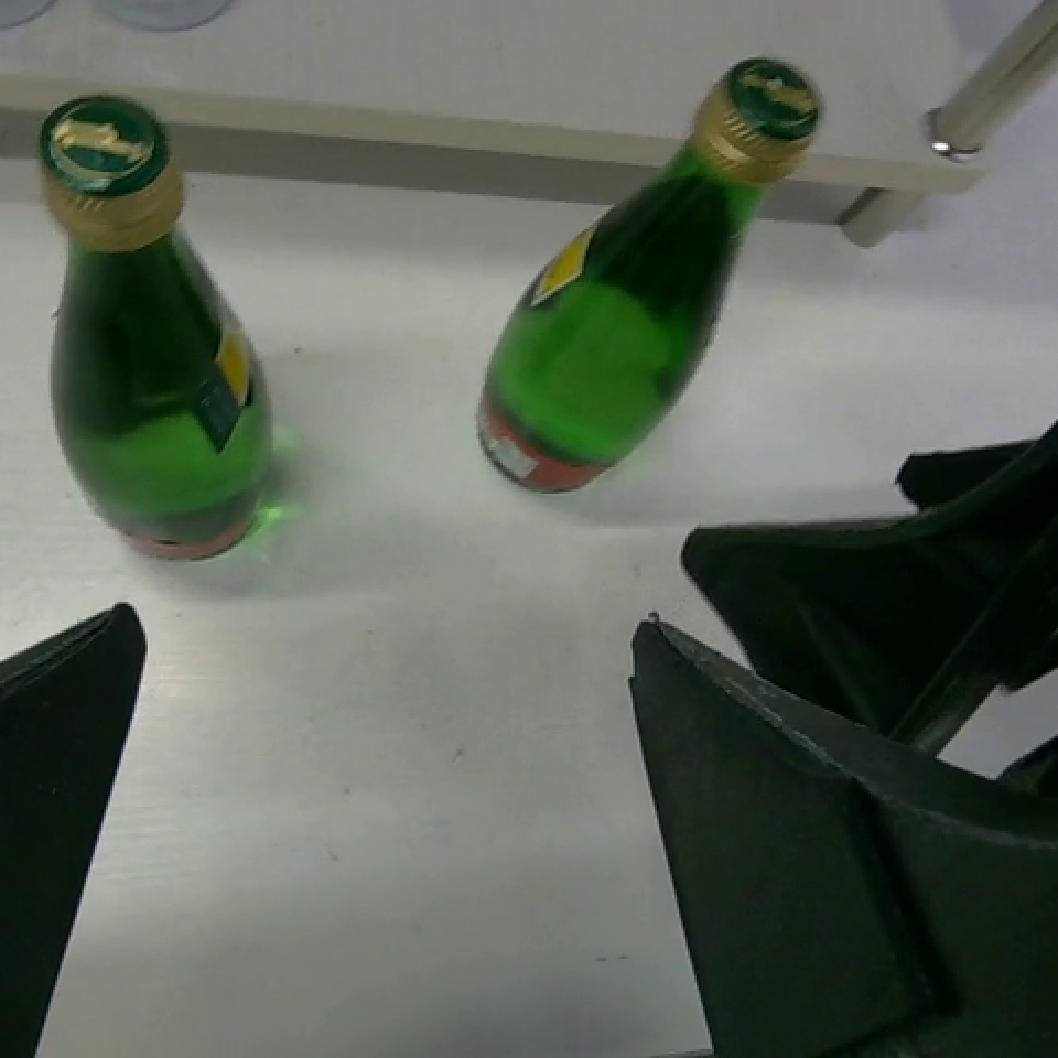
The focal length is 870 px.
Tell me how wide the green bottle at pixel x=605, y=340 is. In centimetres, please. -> 4.6
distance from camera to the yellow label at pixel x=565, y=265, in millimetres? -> 274
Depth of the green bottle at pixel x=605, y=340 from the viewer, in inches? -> 10.6
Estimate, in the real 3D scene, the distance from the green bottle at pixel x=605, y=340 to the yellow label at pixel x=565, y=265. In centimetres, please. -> 2.8
